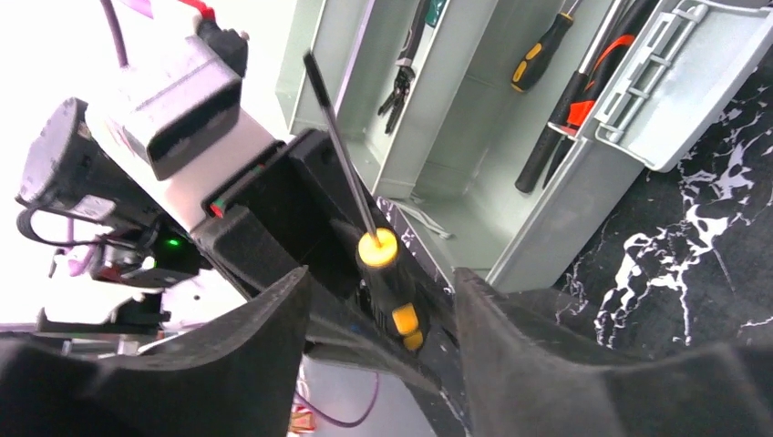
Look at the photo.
Check whether the black handle at (527, 175) sits less than 30 inches away from the jaw tips. Answer yes or no. Answer: Yes
Check whether the black-and-yellow screwdriver at (535, 61) sits less than 10 inches away from the jaw tips. Answer yes or no. Answer: No
camera to the small screwdriver at (390, 282) distance pls Answer: Approximately 6.0 inches
